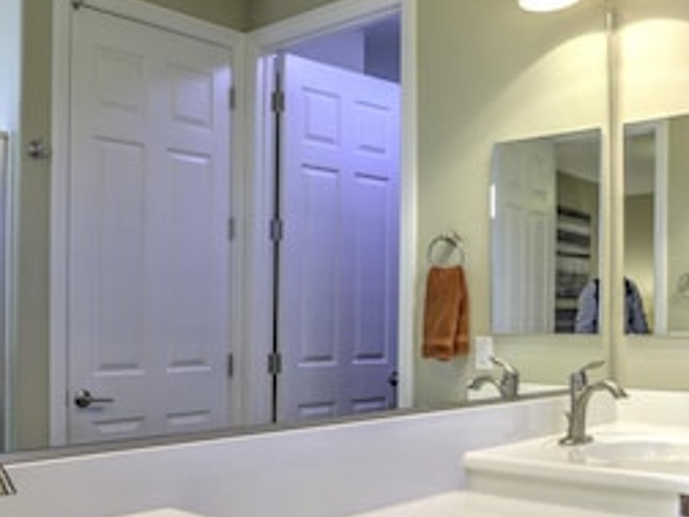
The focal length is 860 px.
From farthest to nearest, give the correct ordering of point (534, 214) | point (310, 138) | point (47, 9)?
point (534, 214) > point (310, 138) > point (47, 9)

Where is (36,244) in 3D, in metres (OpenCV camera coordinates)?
(-0.45, -0.02, 1.26)

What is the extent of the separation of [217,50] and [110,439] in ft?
2.27

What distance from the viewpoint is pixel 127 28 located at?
4.64ft

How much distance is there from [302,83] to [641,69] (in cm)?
138

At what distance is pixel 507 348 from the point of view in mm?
2274

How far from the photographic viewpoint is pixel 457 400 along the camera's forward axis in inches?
80.9

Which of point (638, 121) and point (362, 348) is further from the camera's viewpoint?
point (638, 121)

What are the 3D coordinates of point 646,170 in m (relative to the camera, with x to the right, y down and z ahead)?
(0.90, -0.25, 2.61)

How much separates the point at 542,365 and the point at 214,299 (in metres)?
1.21

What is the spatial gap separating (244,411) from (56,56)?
0.66 m

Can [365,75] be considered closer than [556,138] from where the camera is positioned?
Yes

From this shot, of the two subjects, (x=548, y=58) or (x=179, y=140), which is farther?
(x=548, y=58)

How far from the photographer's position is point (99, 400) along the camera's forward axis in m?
1.32

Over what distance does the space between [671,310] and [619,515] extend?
1.00m

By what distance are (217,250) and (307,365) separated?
326 mm

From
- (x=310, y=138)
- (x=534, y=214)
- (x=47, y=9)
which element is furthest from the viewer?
(x=534, y=214)

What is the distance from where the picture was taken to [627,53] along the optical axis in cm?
269

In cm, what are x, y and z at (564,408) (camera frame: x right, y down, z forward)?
(62, 43, 242)

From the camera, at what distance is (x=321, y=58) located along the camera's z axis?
1758mm

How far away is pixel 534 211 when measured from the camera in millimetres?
2433

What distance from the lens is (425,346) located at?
2.01 metres

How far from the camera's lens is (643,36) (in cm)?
265
